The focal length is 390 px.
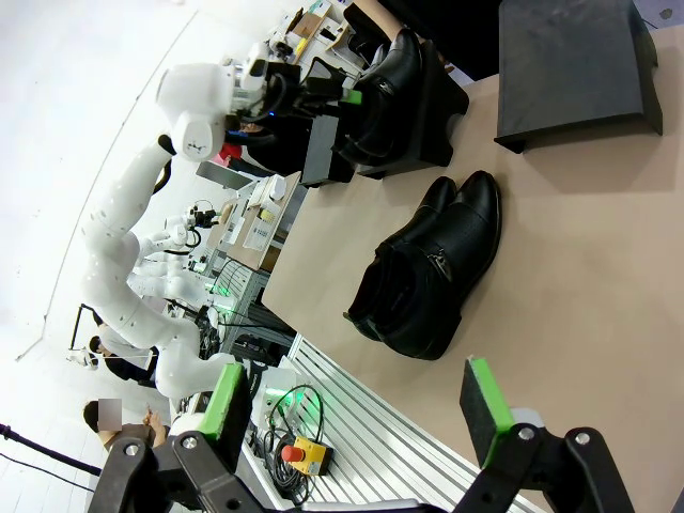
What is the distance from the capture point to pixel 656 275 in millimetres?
273

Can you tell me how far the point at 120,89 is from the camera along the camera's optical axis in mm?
4234

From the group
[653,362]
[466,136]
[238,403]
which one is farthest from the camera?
[466,136]

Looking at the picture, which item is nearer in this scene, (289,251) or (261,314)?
(289,251)

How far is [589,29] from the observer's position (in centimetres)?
31.9

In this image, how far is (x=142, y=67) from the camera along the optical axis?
14.138ft

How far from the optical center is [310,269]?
0.98m

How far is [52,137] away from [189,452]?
568.8cm

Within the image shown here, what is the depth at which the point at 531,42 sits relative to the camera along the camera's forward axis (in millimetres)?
401

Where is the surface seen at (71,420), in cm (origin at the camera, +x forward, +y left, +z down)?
(332.5, 304.4, 175.2)

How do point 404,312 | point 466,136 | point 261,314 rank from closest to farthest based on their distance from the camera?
point 404,312 → point 466,136 → point 261,314

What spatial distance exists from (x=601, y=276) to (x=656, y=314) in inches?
3.04

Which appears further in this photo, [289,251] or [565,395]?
[289,251]

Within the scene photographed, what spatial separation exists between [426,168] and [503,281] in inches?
12.82

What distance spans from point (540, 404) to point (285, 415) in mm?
820

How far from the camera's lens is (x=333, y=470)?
78.4 centimetres

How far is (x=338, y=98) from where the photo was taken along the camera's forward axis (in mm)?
623

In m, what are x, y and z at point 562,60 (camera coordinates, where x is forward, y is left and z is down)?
(0.359, -0.258, -0.239)

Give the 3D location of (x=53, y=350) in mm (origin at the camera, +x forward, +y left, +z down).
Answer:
(4251, 4034, 1200)

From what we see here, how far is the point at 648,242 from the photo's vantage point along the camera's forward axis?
290mm

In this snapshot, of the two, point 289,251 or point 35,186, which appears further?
point 35,186

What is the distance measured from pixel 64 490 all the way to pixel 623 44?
4.31m

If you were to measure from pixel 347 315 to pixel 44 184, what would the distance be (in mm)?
5391
